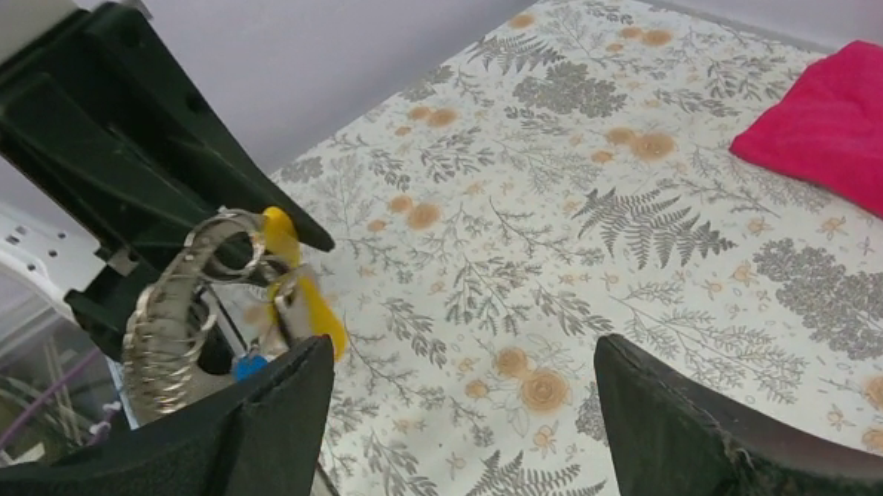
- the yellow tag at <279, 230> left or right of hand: Left.
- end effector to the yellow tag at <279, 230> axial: 7.7 centimetres.
